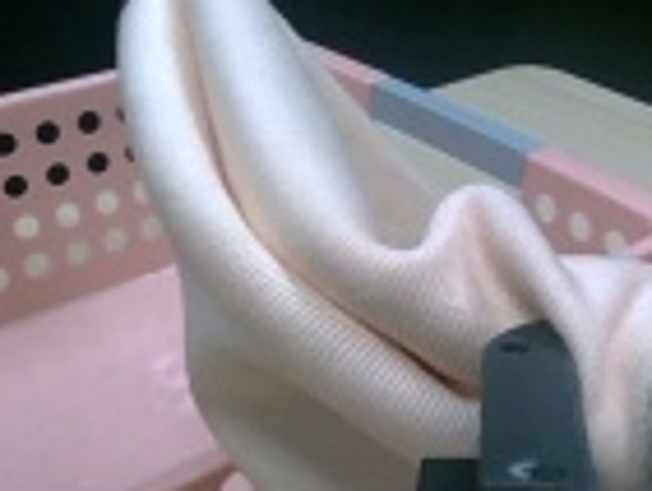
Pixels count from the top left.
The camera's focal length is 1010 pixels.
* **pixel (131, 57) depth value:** 15 cm
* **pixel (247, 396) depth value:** 12 cm
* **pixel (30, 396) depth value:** 35 cm
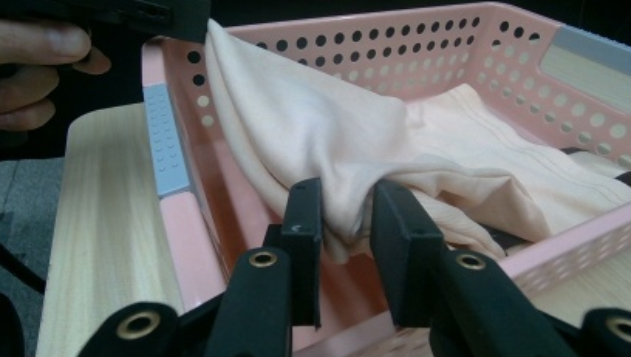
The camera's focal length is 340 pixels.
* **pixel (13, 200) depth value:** 121 cm
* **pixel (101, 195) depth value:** 22 cm
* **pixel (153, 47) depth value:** 19 cm
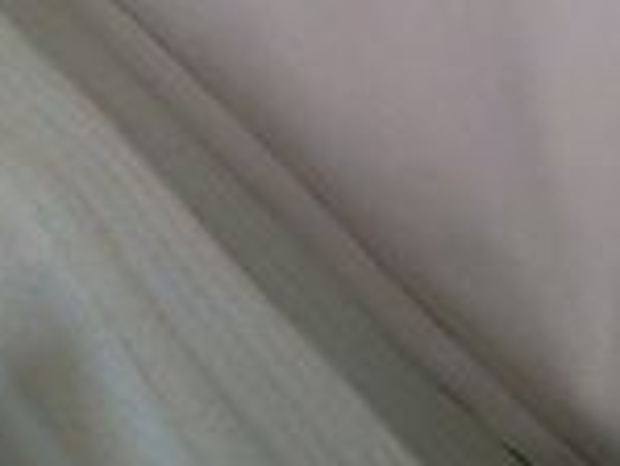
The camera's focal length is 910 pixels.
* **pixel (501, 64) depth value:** 10 cm
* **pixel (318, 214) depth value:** 11 cm
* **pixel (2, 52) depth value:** 12 cm
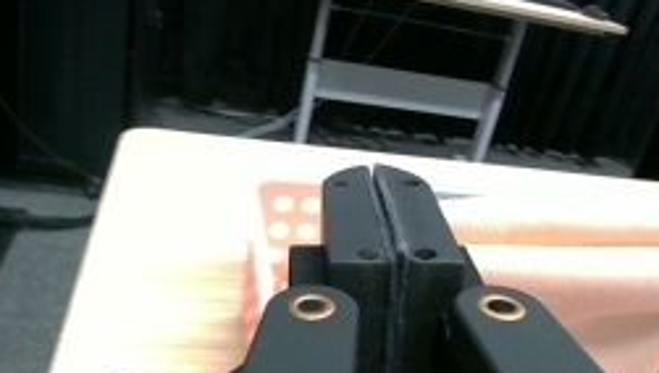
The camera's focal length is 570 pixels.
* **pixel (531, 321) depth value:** 7 cm
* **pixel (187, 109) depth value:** 241 cm
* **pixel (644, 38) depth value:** 255 cm
